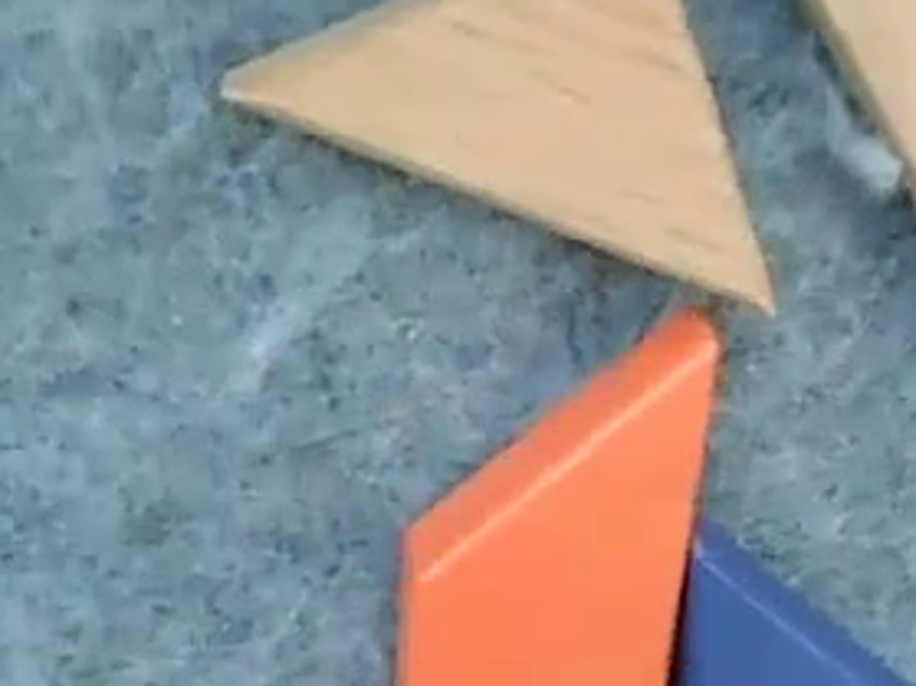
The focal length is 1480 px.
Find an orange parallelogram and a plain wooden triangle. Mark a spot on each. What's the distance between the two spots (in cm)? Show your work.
Orange parallelogram: pixel (546, 569), depth ≈ 13.1 cm
Plain wooden triangle: pixel (533, 80), depth ≈ 11.0 cm
Offset in the image plane ≈ 3.7 cm
Depth offset = 13.1 - 11.0 = 2.1 cm
Straight-line distance = √(offset in the image plane² + depth offset²) = √(3.7² + 2.1²) = 4.3 cm
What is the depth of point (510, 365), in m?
0.132
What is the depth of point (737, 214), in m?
0.117
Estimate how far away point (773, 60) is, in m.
0.120
